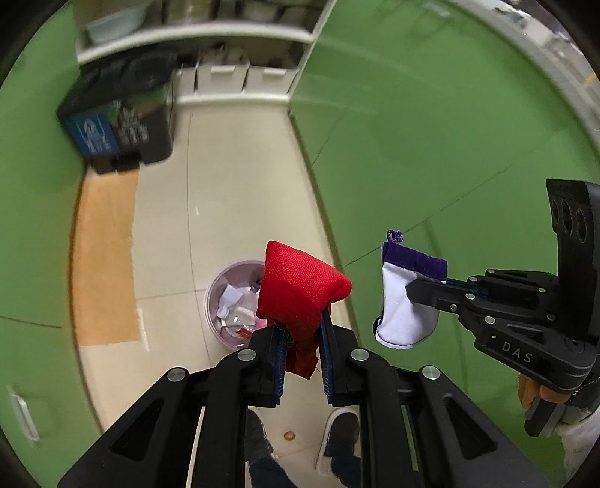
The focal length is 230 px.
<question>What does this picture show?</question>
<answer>Seen from above, black grippers hold a red cloth item and a small white and purple pouch over a tiled floor between green cabinets, with a round bin of rubbish below.</answer>
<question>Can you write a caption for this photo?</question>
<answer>Two grippers hold small cloth items above a waste bin in a room with green cabinets.</answer>
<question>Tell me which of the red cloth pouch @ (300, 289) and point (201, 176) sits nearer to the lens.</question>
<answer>red cloth pouch @ (300, 289)</answer>
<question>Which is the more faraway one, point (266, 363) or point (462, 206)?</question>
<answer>point (462, 206)</answer>
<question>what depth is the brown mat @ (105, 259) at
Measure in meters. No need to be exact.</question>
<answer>0.55</answer>
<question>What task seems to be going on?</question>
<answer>Someone seems to be handling small cloth items with grippers above a bin, perhaps to throw something away.</answer>
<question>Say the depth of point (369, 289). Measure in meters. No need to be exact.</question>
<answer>0.63</answer>
